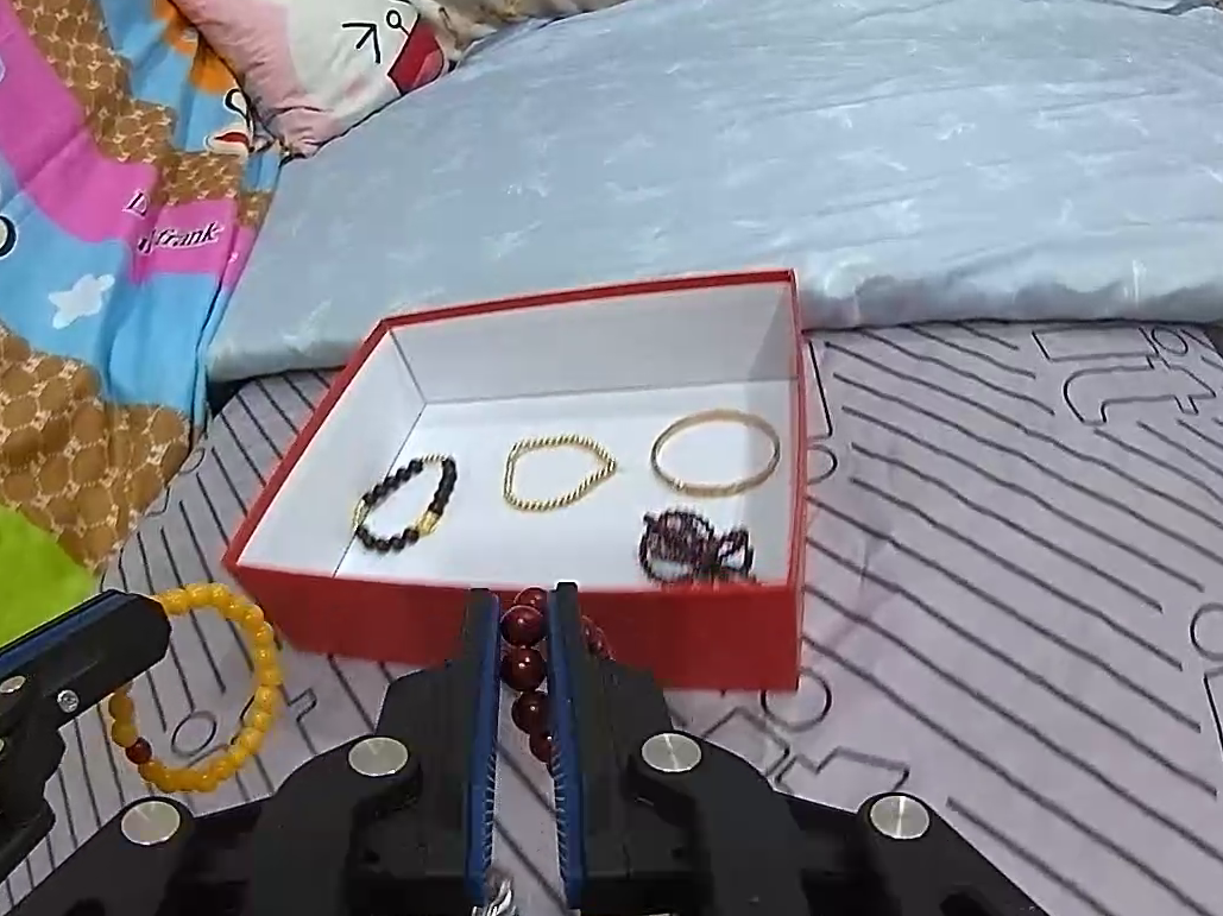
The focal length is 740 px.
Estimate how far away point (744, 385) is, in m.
0.37
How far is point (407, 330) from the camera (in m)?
0.41
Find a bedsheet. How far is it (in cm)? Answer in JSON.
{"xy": [1078, 627], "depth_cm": 20.8}
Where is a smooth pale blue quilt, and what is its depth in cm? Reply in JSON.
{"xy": [926, 139], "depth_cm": 45.2}
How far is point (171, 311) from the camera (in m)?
0.56
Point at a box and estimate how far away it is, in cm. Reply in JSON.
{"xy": [610, 365], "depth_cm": 38.8}
